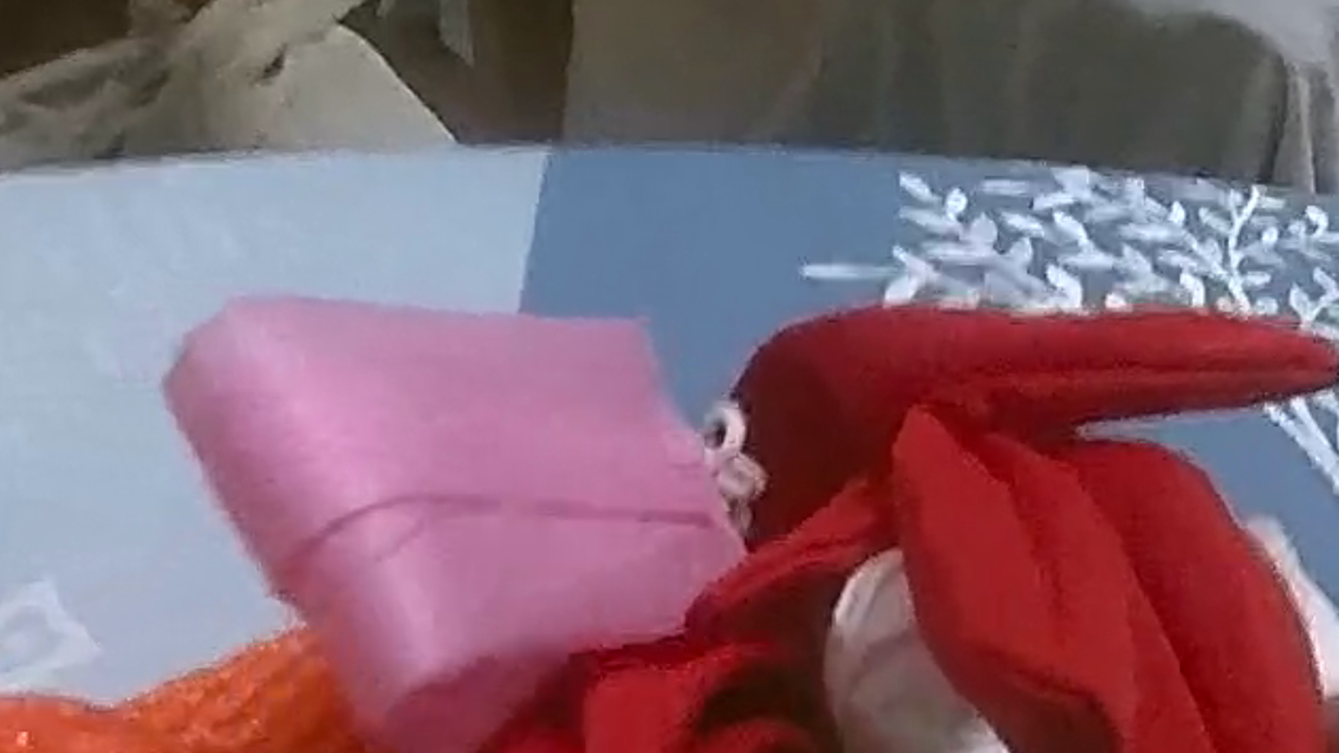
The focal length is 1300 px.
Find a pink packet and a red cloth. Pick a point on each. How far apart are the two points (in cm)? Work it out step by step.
Pink packet: pixel (478, 499), depth ≈ 11.9 cm
Red cloth: pixel (1089, 594), depth ≈ 13.1 cm
Gap in the image plane ≈ 6.3 cm
Depth gap = 13.1 - 11.9 = 1.2 cm
Distance = sqrt(gap in the image plane^2 + depth gap^2) = sqrt(6.3^2 + 1.2^2) = 6.4 cm
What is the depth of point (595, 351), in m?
0.148
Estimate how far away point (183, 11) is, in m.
1.898
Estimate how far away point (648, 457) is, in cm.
14.5
